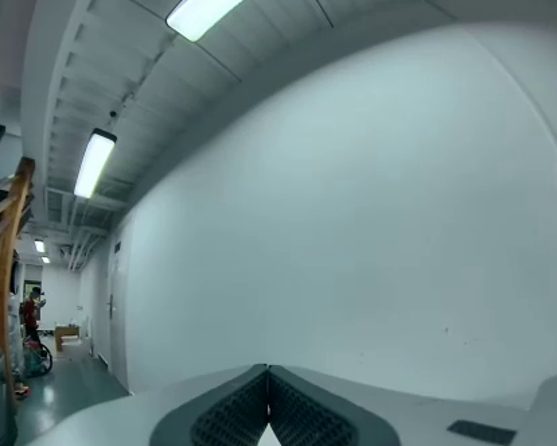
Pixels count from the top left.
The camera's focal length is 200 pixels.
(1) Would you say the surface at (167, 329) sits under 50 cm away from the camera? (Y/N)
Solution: N.
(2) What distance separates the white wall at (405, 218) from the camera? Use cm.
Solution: Around 58.7 cm.
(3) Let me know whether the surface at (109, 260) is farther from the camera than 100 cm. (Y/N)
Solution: Y.
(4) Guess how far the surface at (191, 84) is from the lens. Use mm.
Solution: Around 1435 mm.
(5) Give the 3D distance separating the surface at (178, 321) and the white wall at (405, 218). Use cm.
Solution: Around 133.2 cm.
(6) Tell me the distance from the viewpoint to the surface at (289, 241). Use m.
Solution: Around 0.802 m.
